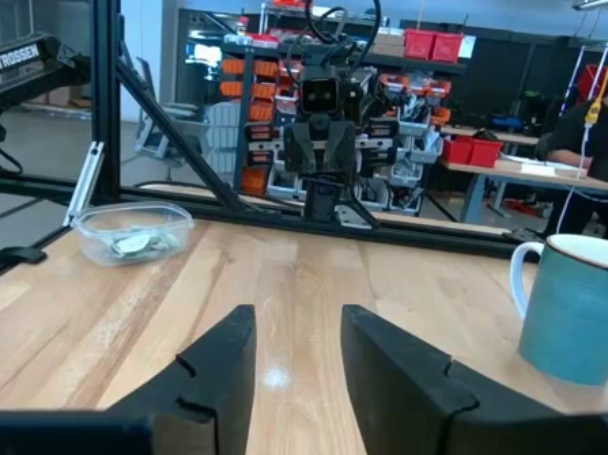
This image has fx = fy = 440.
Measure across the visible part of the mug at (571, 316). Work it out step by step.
Physical span ≈ 13.4 cm
Opposite edges: (548, 373), (604, 240)
Span in pixels = sqrt((604 - 548)^2 + (373 - 240)^2) = 144 px
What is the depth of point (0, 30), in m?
4.418
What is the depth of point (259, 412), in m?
0.328
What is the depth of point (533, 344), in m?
0.421
